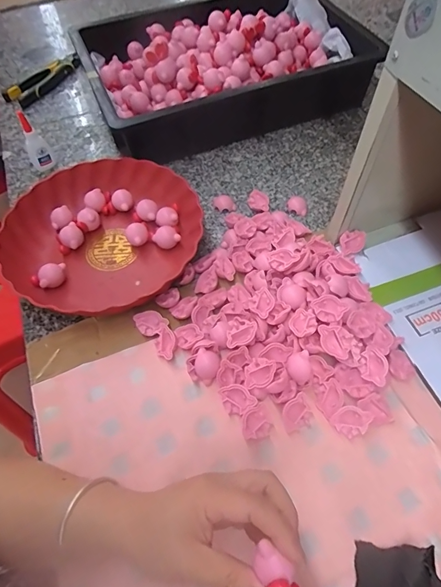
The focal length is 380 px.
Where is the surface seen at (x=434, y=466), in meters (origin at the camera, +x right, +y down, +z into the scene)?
(0.194, 0.157, 0.339)

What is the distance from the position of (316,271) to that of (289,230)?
0.066 meters

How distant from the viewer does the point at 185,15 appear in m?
0.657

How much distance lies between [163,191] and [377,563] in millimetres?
471

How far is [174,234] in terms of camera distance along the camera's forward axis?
0.477 metres

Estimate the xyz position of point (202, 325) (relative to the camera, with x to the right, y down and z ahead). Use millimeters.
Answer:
(-20, 35, 410)

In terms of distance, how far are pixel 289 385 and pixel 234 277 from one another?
0.150 metres

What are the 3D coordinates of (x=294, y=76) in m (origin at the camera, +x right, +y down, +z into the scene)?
(0.106, -0.311, 0.540)

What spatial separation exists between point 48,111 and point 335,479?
27.49 inches

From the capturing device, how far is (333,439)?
35.9 centimetres

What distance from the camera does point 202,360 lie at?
0.383 metres

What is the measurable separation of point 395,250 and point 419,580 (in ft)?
1.065

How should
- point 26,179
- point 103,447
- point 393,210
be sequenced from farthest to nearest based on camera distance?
1. point 26,179
2. point 393,210
3. point 103,447

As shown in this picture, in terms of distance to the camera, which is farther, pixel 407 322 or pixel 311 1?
pixel 311 1

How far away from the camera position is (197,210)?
473 millimetres

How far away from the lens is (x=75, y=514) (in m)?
0.280

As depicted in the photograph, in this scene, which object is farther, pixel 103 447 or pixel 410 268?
pixel 410 268

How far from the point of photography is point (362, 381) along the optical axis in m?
0.370

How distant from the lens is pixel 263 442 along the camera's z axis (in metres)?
0.354

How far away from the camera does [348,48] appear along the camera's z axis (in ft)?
1.883

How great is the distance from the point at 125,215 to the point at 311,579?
1.478ft

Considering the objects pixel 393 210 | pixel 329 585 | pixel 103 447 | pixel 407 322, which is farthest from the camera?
pixel 393 210
